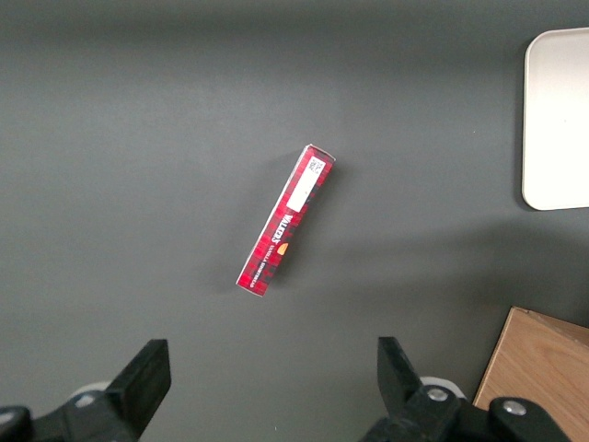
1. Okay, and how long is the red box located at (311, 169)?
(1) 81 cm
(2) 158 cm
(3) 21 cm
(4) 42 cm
(3) 21 cm
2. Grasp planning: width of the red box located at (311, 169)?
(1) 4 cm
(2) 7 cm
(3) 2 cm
(1) 4 cm
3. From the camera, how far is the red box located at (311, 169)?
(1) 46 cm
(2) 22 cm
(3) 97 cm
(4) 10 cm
(1) 46 cm
